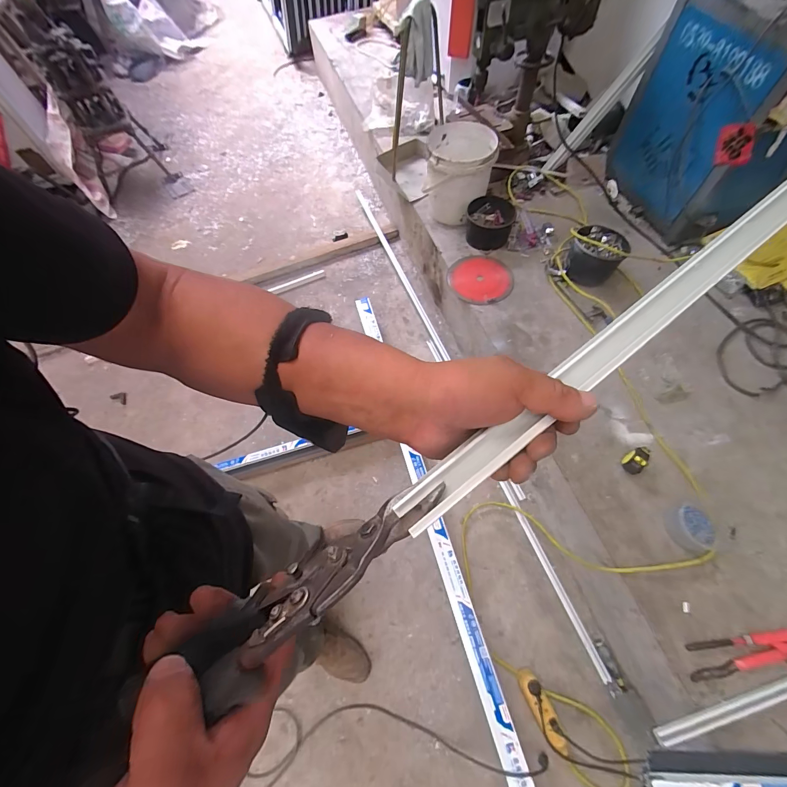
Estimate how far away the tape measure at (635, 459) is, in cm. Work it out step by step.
Edge pixels: (621, 460), (649, 460)
Physical size ≈ 6.9 cm
Size in the image = 649 - 621 = 28 px
Focal length ≈ 360 px
Depth = focal length * physical size / size in the image = 360 * 6.9 / 28 = 88.7 cm
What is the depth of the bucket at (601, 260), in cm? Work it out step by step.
Edge pixels: (567, 252), (630, 252)
Physical size ≈ 19.6 cm
Size in the image = 630 - 567 = 63 px
Depth = focal length * physical size / size in the image = 360 * 19.6 / 63 = 112.0 cm
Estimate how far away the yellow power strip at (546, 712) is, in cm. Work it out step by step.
Edge pixels: (521, 669), (566, 756)
Physical size ≈ 24.0 cm
Size in the image = sqrt((566 - 521)^2 + (756 - 669)^2) = 98 px
Depth = focal length * physical size / size in the image = 360 * 24.0 / 98 = 88.2 cm
